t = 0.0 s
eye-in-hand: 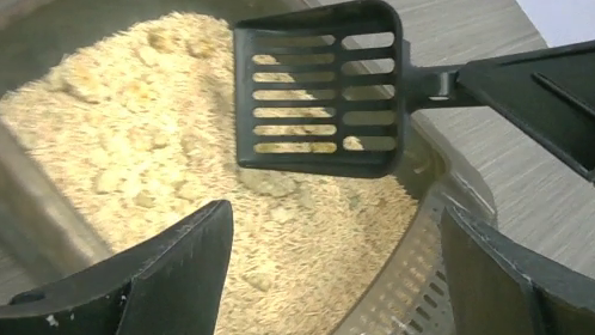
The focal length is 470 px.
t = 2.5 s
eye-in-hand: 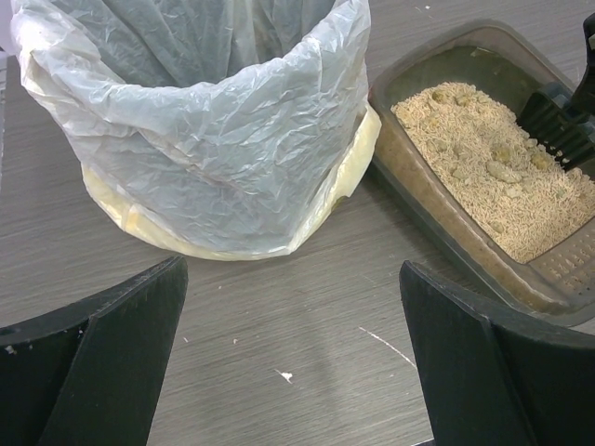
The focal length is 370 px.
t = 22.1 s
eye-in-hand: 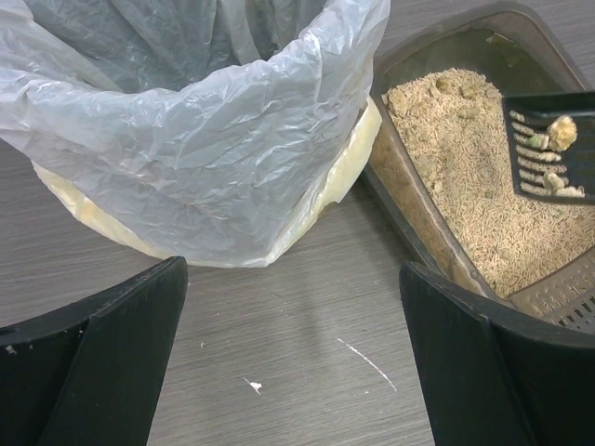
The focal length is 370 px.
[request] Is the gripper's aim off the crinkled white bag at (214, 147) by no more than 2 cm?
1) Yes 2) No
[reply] 2
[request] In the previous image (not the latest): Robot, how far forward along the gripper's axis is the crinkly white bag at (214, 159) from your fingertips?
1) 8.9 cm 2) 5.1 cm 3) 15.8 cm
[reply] 1
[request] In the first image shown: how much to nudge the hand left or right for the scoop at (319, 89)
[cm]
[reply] left 1.1 cm
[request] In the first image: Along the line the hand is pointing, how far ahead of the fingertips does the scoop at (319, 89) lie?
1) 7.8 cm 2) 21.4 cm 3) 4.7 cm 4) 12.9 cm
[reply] 4
